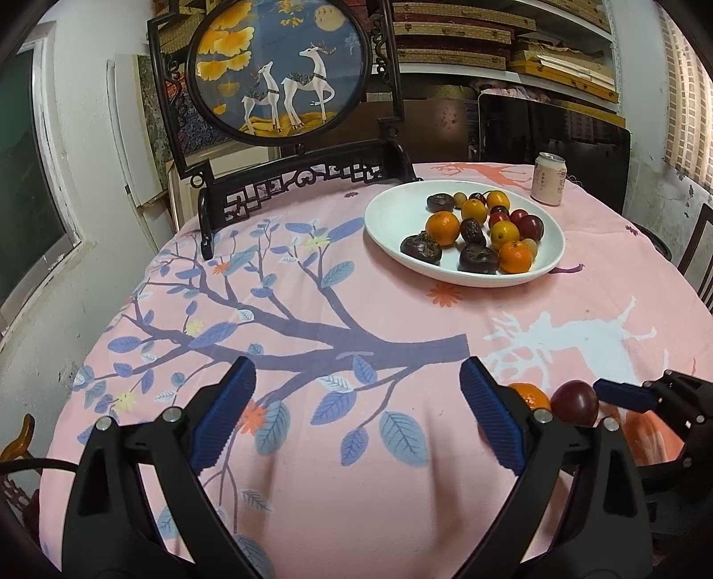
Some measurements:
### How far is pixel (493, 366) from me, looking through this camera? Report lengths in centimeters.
19 cm.

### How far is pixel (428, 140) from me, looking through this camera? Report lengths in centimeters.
104 cm.

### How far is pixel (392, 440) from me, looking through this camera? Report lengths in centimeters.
16 cm.

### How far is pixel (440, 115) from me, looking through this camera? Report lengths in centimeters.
97 cm.

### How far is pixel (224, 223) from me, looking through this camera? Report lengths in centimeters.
43 cm.

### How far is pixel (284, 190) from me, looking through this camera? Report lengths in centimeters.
44 cm.

